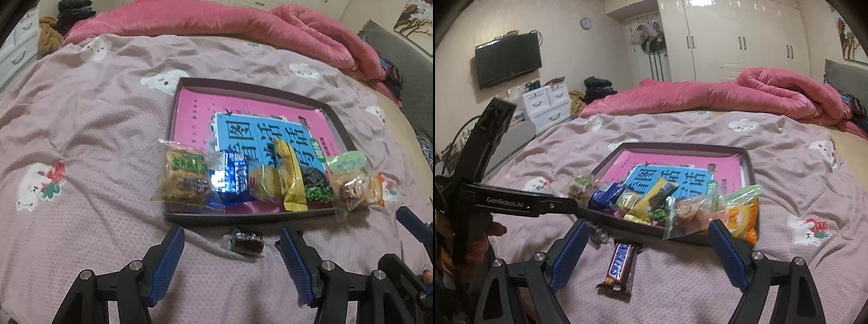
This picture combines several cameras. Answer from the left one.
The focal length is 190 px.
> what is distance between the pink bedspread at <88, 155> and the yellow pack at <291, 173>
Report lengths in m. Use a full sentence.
The actual distance between the pink bedspread at <88, 155> and the yellow pack at <291, 173> is close to 0.256 m.
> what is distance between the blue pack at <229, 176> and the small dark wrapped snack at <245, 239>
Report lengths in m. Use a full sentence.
The actual distance between the blue pack at <229, 176> and the small dark wrapped snack at <245, 239> is close to 0.066 m.
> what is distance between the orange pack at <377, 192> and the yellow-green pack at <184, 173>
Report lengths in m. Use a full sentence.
The actual distance between the orange pack at <377, 192> and the yellow-green pack at <184, 173> is close to 0.250 m.
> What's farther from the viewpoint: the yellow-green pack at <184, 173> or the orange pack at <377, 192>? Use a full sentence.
Between the yellow-green pack at <184, 173> and the orange pack at <377, 192>, the greater distance from the camera belongs to the orange pack.
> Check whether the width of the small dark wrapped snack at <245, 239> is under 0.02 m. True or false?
false
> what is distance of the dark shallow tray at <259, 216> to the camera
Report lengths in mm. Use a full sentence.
The z-distance from the camera to the dark shallow tray at <259, 216> is 174 mm.
